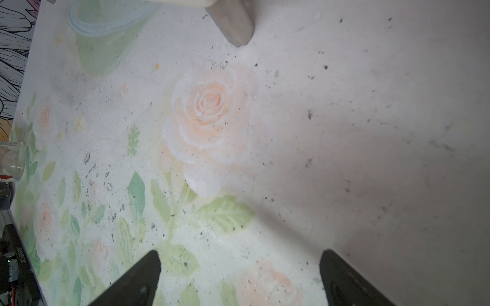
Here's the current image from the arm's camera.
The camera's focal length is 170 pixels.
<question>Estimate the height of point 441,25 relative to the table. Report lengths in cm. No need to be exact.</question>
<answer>~0 cm</answer>
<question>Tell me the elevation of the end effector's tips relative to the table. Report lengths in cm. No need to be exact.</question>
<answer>~4 cm</answer>
